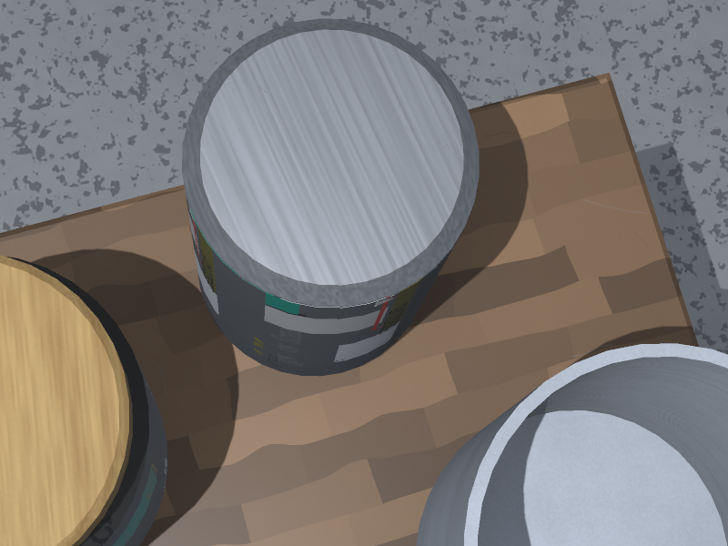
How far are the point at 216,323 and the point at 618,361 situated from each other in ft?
0.461

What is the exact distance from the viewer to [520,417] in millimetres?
375

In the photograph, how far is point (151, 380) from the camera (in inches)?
18.96

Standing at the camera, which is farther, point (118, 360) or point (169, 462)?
point (169, 462)

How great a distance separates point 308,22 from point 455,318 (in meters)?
0.136

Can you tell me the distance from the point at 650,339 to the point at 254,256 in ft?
0.551

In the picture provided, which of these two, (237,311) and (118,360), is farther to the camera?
(237,311)

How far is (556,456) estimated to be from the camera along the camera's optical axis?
0.481 m

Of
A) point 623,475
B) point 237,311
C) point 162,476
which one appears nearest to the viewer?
point 237,311

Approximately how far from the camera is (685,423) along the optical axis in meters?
0.453

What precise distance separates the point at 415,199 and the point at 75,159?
3.558 ft

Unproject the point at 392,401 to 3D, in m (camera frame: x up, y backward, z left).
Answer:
(-0.037, -0.485, -0.008)

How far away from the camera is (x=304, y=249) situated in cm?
36.7

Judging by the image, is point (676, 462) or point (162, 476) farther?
point (676, 462)

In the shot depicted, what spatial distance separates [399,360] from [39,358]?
0.146 m

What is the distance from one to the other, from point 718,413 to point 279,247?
5.03 inches

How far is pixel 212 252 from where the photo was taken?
1.229ft

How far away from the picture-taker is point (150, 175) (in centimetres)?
142.4

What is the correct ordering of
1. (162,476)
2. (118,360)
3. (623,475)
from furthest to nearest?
(623,475) → (162,476) → (118,360)

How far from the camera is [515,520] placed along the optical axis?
0.477 metres

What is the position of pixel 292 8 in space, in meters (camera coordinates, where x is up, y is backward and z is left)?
(0.228, -1.461, 0.062)

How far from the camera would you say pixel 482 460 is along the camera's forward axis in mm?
372

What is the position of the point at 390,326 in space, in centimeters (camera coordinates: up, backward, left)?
(-1.3, -42.6, -0.7)
